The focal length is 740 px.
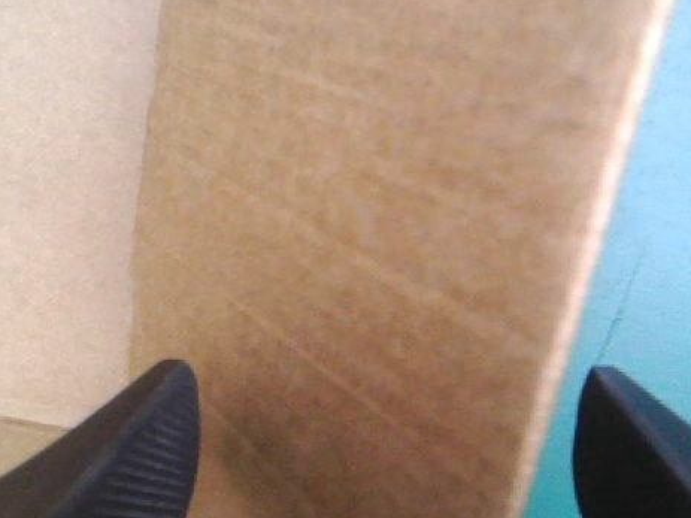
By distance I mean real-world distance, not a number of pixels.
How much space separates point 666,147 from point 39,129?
0.15m

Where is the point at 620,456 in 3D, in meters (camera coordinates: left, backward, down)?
(-0.038, -0.102, 0.027)

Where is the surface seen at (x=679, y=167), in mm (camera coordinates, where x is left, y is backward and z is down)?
(-82, -177, -22)

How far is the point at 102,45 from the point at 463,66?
123 millimetres

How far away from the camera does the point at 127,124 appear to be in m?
0.18

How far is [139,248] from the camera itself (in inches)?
7.26

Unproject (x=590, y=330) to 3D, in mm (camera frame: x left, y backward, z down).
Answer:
(-64, -191, 19)

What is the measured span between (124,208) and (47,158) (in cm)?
2.2

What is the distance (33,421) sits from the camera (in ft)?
0.69

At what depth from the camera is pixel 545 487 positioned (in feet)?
0.67

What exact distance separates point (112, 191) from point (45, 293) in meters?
0.03

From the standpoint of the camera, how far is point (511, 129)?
79 millimetres

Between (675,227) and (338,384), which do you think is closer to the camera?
(338,384)

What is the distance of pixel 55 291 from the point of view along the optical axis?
0.20 meters

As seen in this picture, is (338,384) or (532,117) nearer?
(532,117)

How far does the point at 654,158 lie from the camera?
177mm

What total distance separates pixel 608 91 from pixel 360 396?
2.11 inches

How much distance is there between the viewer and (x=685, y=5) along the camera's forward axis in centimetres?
16.6

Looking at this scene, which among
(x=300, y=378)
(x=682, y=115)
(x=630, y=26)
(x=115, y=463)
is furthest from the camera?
(x=682, y=115)

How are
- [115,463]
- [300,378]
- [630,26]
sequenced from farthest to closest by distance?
1. [300,378]
2. [115,463]
3. [630,26]

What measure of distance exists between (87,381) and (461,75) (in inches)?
6.13

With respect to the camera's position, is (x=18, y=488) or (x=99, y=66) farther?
(x=99, y=66)

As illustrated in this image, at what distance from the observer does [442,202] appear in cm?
8.8
